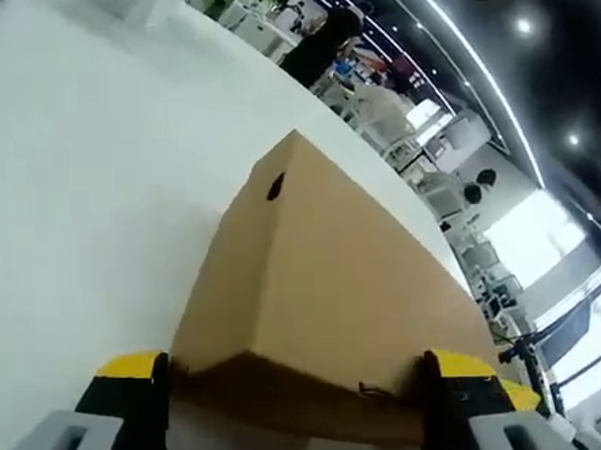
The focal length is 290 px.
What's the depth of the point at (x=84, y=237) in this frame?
Depth: 13.0 cm.
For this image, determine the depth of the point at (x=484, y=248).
Approximately 364.1 cm.
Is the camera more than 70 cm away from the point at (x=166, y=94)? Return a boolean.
false
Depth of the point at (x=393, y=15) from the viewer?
465.4 cm, roughly.
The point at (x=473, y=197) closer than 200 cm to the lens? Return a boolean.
false
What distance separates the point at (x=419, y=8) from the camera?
Around 354.0 cm.
